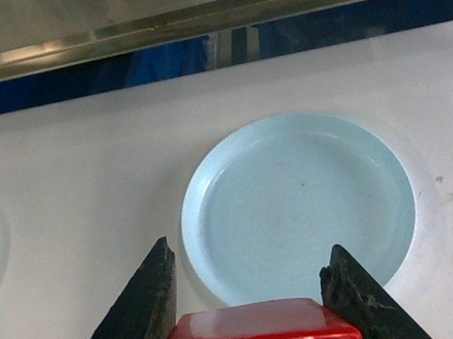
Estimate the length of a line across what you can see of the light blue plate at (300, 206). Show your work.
Physical span ≈ 18.1 cm
Endpoints: (182, 214), (413, 200)
Apparent span = √((413 - 182)² + (214 - 200)²) = 231 px
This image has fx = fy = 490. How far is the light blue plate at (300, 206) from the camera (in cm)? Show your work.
Distance = focal length × physical span / apparent span = 490 × 18.1 / 231 = 38.4 cm
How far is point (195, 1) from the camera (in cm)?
40.7
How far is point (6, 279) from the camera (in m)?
0.442
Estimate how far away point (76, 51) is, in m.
0.449
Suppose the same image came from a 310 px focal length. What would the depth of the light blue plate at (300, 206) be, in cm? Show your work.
Distance = focal length × physical span / apparent span = 310 × 18.1 / 231 = 24.3 cm
